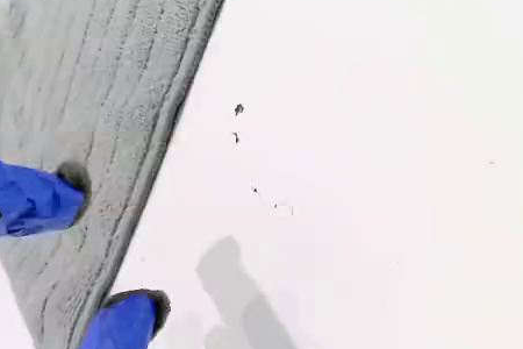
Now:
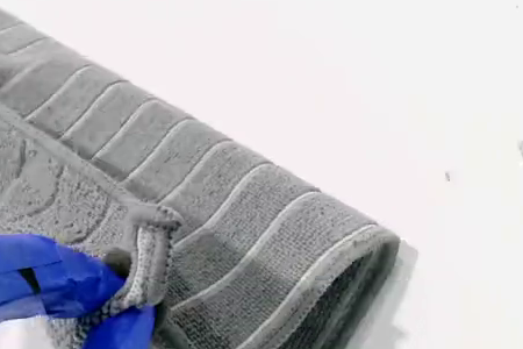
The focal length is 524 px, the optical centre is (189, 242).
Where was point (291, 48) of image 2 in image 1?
out of view
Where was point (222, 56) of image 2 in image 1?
out of view
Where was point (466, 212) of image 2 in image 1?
out of view
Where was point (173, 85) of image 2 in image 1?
out of view
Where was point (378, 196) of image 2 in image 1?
out of view
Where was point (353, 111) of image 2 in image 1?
out of view
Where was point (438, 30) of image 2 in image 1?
out of view
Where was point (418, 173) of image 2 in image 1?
out of view
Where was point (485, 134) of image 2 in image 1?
out of view
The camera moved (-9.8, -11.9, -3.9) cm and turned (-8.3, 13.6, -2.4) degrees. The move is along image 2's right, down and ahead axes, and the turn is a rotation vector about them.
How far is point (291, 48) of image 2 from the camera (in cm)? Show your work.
Same point in image 1: out of view, so can't triangulate
Depth by eye ≈ 22.7 cm
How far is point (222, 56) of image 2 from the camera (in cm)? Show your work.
Same point in image 1: out of view, so can't triangulate
Depth by eye ≈ 25.1 cm
